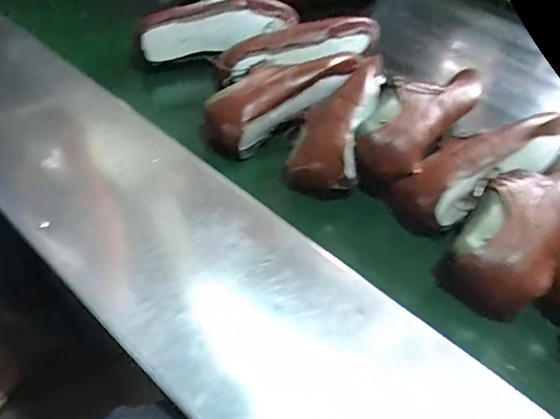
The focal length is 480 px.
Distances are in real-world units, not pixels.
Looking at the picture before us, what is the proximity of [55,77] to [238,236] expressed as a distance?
55.5 centimetres

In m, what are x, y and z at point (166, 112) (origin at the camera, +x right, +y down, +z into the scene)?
(-0.205, -0.176, 0.877)

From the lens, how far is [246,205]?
587mm

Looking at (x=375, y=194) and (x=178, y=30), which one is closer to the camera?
(x=375, y=194)

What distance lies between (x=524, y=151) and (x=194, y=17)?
1.749ft

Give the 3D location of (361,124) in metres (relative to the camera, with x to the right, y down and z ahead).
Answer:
(0.105, -0.110, 0.627)

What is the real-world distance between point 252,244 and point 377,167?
191 mm

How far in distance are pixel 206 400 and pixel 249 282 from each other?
0.419 feet

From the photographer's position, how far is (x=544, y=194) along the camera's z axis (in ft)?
1.798

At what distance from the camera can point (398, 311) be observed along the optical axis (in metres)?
0.501

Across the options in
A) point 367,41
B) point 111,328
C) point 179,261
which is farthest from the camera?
point 367,41

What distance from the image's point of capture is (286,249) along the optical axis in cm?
54.7

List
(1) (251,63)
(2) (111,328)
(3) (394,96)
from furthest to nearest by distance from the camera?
(1) (251,63) → (3) (394,96) → (2) (111,328)

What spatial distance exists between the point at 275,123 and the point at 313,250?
8.97 inches

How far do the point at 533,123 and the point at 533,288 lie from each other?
0.225 m

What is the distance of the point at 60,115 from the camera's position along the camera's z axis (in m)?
0.924

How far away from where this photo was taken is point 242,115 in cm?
65.0

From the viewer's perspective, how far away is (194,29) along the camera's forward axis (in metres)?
0.788

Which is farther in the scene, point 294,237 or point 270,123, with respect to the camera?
point 270,123

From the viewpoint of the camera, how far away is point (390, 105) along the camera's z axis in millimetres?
645

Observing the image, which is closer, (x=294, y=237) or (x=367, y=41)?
(x=294, y=237)

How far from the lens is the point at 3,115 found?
0.909 m

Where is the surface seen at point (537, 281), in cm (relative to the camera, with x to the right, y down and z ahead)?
(26.9, 7.6, 50.2)
